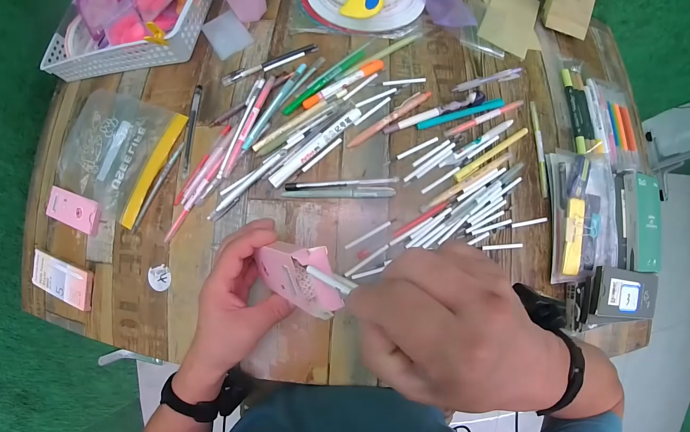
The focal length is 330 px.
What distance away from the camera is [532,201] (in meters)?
0.409

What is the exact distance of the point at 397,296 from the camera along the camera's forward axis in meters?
0.150

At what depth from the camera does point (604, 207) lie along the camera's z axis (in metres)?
0.358

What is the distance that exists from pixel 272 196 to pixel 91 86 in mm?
419

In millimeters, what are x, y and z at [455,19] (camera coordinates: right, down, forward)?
(175, -310, 429)

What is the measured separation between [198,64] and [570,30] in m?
0.653

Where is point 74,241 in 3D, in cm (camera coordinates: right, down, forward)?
(-43.1, 4.1, 38.8)

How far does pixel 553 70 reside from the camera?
0.442m

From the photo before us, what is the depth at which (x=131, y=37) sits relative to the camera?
39.8 centimetres

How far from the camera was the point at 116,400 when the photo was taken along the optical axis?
0.795m

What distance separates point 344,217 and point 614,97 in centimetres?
54.5

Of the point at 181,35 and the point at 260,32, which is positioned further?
the point at 260,32

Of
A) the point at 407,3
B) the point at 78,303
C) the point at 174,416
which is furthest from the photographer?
the point at 407,3

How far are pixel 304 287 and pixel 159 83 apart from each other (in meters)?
0.414

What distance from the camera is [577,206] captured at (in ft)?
1.201

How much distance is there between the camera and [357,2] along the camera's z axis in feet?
1.224

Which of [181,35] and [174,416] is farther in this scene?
[181,35]

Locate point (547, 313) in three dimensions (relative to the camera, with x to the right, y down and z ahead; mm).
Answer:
(158, 76, 213)

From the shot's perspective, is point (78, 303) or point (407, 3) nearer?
point (78, 303)

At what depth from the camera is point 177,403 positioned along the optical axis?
0.899 feet

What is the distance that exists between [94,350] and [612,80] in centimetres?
156.9

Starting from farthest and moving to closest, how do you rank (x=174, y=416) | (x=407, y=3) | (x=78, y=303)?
(x=407, y=3), (x=78, y=303), (x=174, y=416)

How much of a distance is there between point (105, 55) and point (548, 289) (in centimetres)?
75.8
